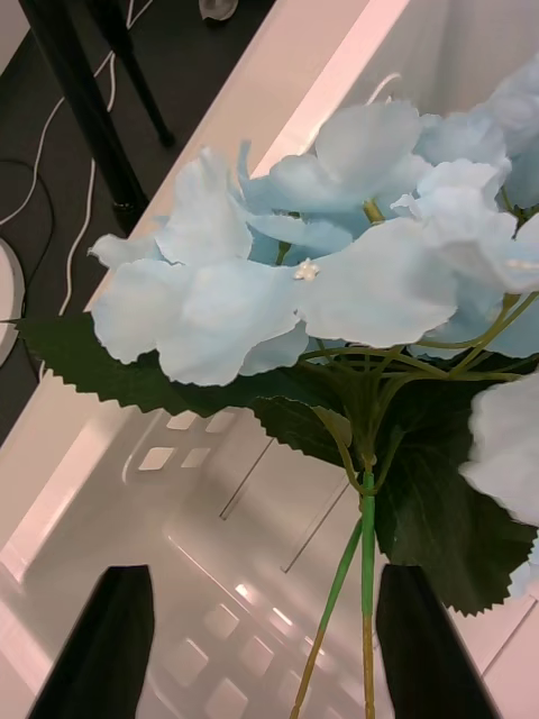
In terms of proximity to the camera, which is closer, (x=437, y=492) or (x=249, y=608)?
(x=437, y=492)

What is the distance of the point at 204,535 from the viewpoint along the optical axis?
0.27 metres

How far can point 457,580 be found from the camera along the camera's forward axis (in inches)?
5.68

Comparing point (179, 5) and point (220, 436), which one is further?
point (179, 5)

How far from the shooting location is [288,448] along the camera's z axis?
0.866ft

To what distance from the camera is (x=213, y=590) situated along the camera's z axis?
25.6 centimetres

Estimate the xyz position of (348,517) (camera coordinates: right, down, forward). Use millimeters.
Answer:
(46, 90, 250)

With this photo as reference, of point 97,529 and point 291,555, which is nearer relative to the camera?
point 97,529

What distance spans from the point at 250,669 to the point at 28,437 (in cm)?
22.2

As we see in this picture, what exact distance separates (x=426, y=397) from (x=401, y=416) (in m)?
0.01

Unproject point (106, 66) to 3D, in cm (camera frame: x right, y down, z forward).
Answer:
(-50.8, -92.6, 137.5)

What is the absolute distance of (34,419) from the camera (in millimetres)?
326

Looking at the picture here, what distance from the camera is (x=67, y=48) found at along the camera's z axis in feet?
1.49

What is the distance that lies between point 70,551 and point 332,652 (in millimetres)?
152

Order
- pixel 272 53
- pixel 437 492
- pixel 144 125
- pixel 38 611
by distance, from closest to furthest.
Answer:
1. pixel 437 492
2. pixel 38 611
3. pixel 272 53
4. pixel 144 125

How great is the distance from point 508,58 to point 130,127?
1339 mm

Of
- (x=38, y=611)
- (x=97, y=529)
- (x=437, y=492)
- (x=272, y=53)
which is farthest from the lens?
(x=272, y=53)

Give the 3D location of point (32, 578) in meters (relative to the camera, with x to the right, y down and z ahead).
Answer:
(-0.102, 0.095, 0.190)

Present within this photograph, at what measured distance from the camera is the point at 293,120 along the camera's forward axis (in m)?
0.19

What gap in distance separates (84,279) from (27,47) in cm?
90.5

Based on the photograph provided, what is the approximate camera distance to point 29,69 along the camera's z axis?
4.840 feet

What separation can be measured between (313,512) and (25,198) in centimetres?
152.2

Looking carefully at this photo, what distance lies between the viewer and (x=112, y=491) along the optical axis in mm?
205
